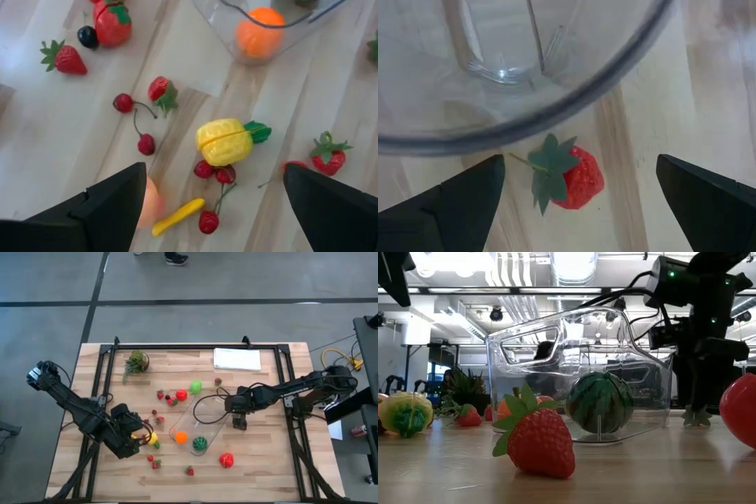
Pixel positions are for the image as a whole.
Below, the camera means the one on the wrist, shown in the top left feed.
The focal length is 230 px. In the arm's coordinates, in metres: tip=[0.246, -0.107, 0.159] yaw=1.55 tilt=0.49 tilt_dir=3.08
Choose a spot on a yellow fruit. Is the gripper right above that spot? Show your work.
Yellow fruit: at (226, 142)
Where the gripper would land: (202, 168)
Gap right in the image: about 0.022 m
Gap up in the image: about 0.025 m
Image right, in the arm's axes = (cos(yaw), sin(yaw)) = (cos(1.55), sin(1.55)) = (0.021, 1.000)
Image up, in the arm's axes = (-sin(yaw), cos(yaw)) = (-1.000, 0.021)
Move = gap right * image right + gap up * image up = 0.022 * (0.021, 1.000) + 0.025 * (-1.000, 0.021) = (-0.025, 0.023) m
Target = tip + move = (0.246, -0.107) + (-0.025, 0.023) = (0.221, -0.084) m
Length of the move = sqrt((-0.025)^2 + 0.023^2) = 0.034 m
Lined up (within 0.02 m)? 0.034 >= 0.02, so no
